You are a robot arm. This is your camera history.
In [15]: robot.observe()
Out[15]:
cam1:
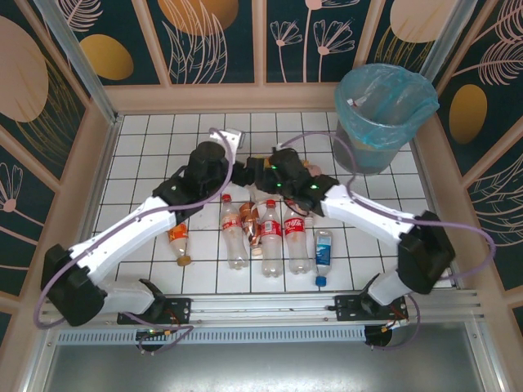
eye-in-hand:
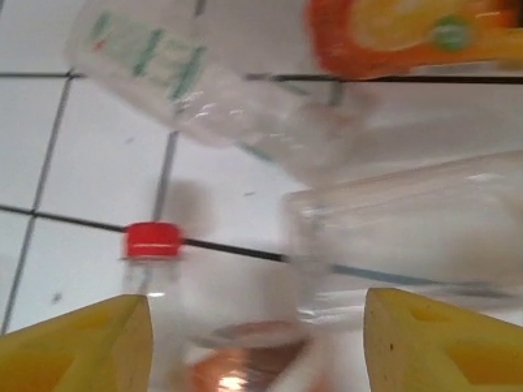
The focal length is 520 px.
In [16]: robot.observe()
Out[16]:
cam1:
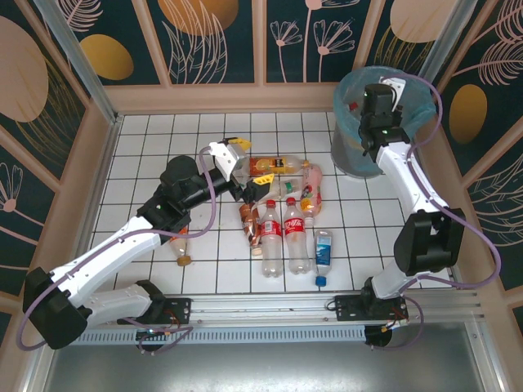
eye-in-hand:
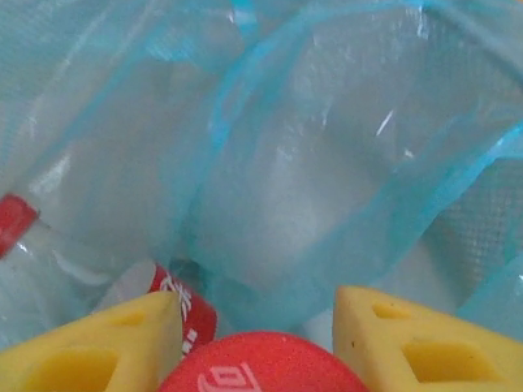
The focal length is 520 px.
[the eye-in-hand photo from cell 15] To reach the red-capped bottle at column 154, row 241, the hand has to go left.
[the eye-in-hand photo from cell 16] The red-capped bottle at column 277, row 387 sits 2.5 inches from the camera.
